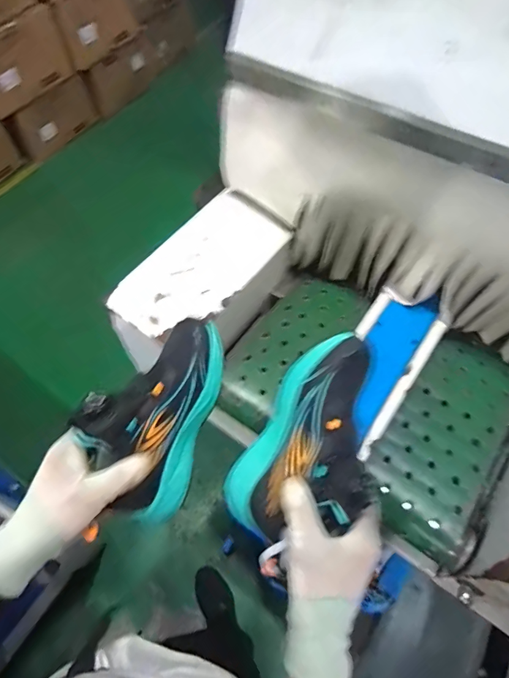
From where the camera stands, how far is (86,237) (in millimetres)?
2307

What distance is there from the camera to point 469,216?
19.71 inches

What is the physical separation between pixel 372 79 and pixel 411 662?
1.31 m

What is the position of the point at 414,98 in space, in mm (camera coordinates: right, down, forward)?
(174, -262, 458)

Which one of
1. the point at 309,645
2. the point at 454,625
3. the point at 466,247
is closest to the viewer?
the point at 309,645

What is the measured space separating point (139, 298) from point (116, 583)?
1.08 metres

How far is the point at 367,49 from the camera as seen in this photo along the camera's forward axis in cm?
45.8

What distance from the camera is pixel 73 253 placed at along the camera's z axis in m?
2.28

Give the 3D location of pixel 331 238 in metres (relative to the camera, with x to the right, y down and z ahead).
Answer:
(0.116, -0.154, 0.637)

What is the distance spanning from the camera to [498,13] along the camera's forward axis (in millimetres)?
389

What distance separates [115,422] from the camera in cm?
38.0

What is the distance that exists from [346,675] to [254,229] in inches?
22.01

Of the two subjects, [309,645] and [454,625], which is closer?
[309,645]

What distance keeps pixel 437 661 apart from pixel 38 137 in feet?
9.51

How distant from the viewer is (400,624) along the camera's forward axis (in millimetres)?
1121

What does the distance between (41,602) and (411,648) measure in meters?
1.05

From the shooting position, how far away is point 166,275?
60.3 cm

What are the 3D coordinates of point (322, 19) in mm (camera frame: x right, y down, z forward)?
(76, -360, 472)

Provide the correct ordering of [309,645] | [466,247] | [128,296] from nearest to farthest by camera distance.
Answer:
1. [309,645]
2. [466,247]
3. [128,296]

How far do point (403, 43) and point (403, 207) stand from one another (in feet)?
0.57

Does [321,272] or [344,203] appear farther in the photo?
[321,272]

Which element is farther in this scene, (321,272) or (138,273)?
(321,272)

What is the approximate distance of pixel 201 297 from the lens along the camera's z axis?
580 mm
